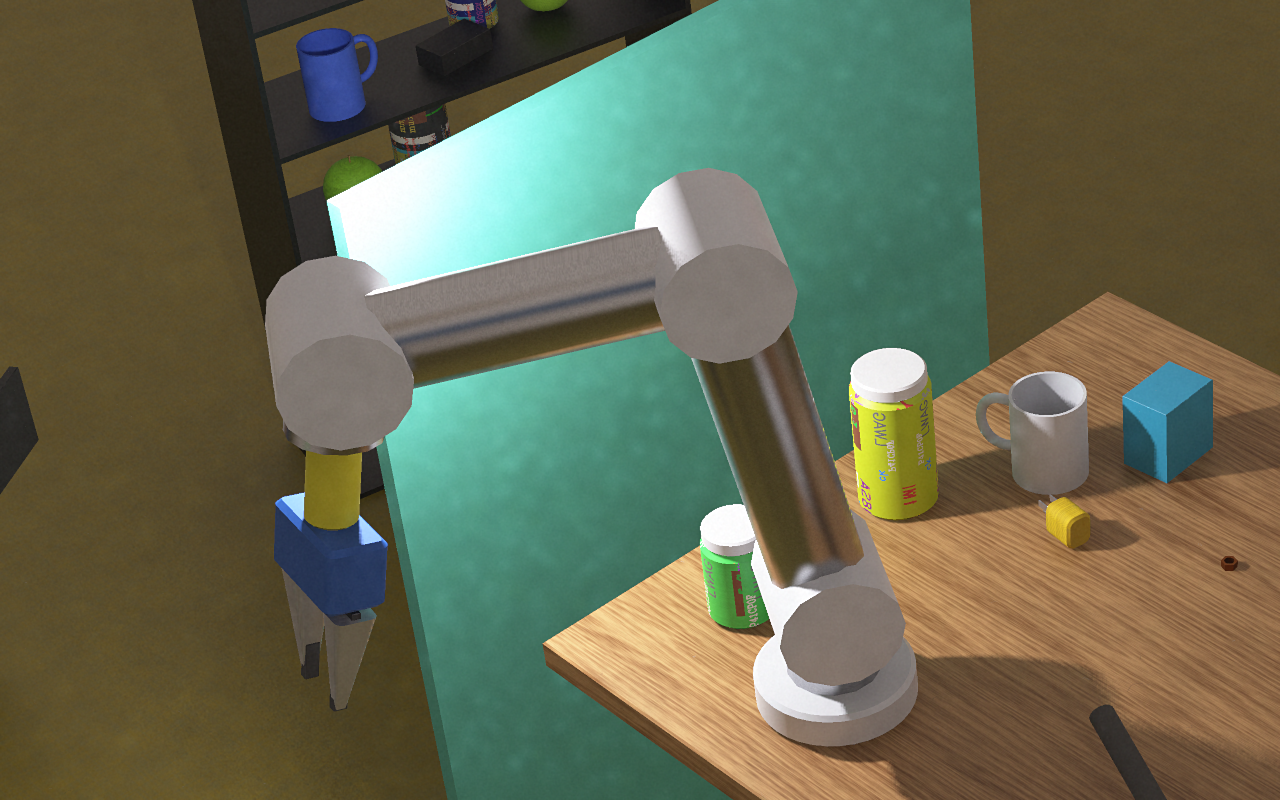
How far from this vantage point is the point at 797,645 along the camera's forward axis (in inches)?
98.79

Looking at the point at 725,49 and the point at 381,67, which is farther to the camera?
the point at 381,67

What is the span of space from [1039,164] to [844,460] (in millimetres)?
1791

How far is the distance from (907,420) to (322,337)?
65.3 cm

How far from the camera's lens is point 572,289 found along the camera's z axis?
7.622 feet

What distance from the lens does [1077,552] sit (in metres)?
2.745

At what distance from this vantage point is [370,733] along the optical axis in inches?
145.77

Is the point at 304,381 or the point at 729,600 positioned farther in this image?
the point at 729,600

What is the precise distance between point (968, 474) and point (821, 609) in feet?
1.347

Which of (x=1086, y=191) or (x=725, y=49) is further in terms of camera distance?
(x=1086, y=191)

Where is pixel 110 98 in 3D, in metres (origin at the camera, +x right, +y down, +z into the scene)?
(-0.887, -0.505, 5.082)

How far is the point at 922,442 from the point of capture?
2.763 m

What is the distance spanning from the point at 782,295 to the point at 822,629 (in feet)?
1.097

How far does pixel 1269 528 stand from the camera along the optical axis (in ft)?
8.996

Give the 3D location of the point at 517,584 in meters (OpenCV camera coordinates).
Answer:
(-0.119, 0.180, 2.958)

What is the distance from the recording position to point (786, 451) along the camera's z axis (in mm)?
2417

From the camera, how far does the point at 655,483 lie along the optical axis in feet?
9.947
